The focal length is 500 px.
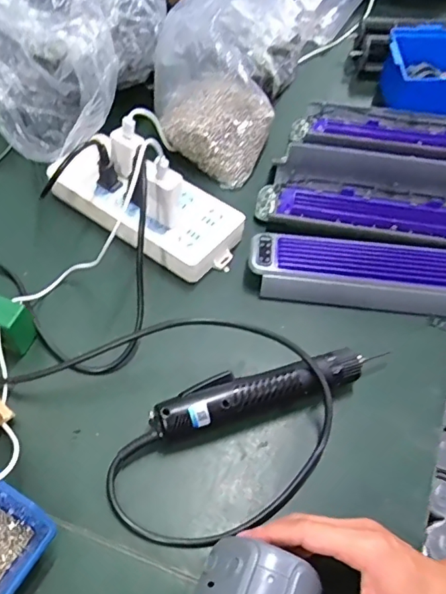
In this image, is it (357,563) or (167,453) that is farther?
(167,453)

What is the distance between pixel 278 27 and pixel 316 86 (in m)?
0.091

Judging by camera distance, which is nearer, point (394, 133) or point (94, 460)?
point (94, 460)

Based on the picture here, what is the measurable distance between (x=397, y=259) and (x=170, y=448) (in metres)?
0.324

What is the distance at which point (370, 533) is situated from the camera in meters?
0.331

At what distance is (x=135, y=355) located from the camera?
49.5 cm

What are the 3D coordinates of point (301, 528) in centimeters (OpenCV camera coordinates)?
(5.6, 16.5, 33.6)

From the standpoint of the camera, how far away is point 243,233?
0.614m

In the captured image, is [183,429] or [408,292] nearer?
[183,429]

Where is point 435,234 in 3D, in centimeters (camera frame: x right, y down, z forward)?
(23.0, -6.0, 60.6)

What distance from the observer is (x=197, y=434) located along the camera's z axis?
1.408 feet

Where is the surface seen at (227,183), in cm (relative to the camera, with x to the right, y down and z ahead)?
(0.1, -13.4, 67.1)

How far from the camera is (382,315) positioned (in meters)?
0.557

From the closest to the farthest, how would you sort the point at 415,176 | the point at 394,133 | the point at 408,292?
the point at 408,292, the point at 415,176, the point at 394,133

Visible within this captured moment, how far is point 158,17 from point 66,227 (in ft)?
0.959

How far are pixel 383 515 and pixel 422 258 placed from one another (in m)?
0.289

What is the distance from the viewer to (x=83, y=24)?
1.848ft

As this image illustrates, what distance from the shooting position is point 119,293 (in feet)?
1.883

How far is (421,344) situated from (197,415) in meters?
0.249

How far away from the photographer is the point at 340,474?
443 millimetres

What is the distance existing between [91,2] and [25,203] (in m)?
0.222

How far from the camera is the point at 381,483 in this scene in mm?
442

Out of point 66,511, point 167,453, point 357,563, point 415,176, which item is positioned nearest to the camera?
point 357,563
